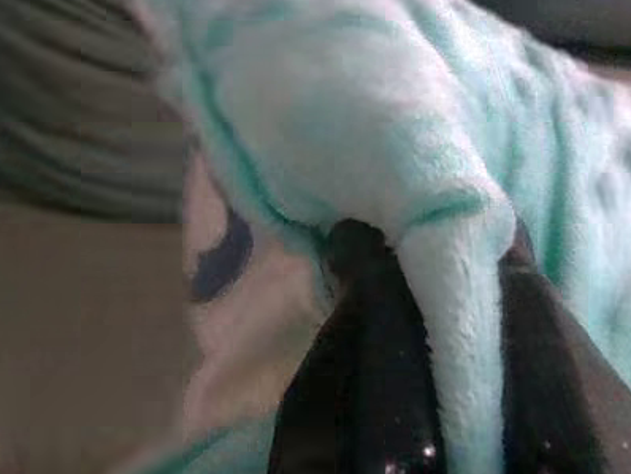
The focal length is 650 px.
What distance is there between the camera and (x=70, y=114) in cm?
59.3

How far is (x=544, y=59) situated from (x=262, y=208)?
70mm

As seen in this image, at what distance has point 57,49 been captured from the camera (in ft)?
1.878

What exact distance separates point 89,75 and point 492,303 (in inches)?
22.77

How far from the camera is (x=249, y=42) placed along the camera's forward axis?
11.4 centimetres

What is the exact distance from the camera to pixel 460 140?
0.267 feet

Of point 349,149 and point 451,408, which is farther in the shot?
point 349,149

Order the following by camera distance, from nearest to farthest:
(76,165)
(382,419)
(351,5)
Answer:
(382,419) < (351,5) < (76,165)

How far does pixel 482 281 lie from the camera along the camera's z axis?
66 mm

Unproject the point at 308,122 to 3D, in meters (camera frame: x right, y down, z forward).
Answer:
(-0.001, -0.017, 0.095)

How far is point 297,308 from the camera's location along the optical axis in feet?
0.346

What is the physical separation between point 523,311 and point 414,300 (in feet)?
0.038

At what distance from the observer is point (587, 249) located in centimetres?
10.5

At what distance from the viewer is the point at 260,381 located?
4.51 inches

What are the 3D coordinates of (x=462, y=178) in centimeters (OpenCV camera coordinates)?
(1.7, -0.7, 7.2)

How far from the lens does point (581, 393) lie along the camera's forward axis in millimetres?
59

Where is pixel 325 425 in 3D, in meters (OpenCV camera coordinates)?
(0.001, 0.018, 0.061)

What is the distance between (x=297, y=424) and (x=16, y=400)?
473 mm

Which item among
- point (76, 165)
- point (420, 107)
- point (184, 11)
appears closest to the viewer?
point (420, 107)

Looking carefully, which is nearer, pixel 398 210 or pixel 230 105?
pixel 398 210

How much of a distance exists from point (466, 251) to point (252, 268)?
6.2cm

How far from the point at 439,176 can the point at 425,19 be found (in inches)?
2.21
